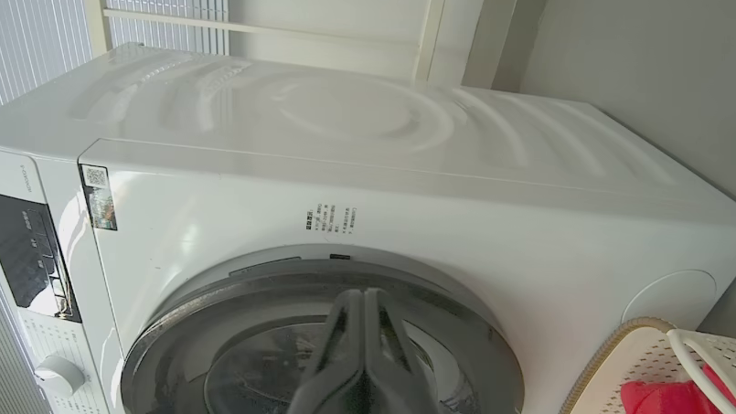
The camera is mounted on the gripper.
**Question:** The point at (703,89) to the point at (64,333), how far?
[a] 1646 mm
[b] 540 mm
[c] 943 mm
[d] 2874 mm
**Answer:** c

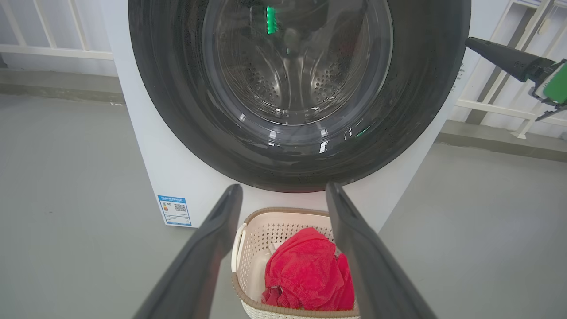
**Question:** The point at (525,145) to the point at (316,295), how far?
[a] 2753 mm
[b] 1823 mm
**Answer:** b

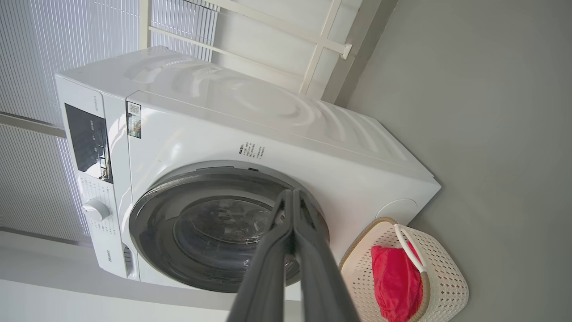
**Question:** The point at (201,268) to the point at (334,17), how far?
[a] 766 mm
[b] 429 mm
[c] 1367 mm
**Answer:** c

